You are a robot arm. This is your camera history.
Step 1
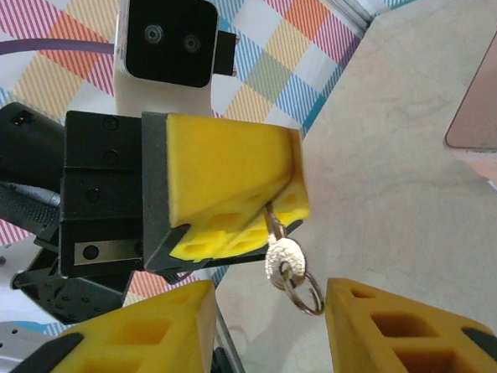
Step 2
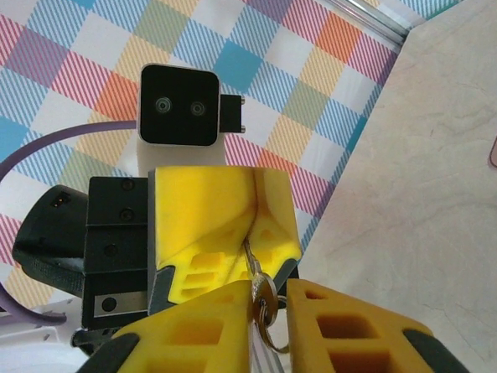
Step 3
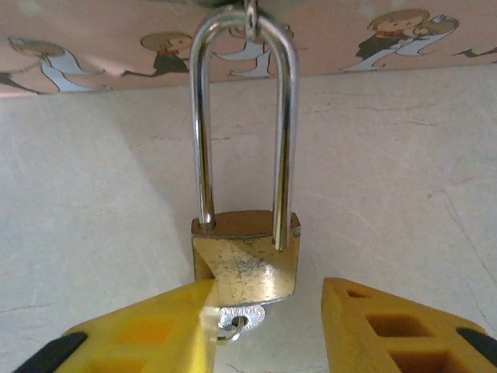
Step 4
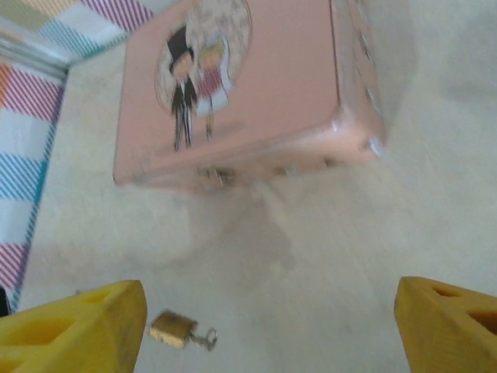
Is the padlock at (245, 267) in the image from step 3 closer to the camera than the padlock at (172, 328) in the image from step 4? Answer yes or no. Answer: yes
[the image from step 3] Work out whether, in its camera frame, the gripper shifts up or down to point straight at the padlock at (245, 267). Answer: up
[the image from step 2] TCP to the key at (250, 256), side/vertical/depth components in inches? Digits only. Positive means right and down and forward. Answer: -0.2, -0.2, 0.4
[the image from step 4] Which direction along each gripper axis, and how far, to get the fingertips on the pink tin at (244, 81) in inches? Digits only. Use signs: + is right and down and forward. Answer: -0.7, -1.0, 7.1
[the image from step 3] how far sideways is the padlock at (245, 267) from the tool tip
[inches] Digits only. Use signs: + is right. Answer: -0.3
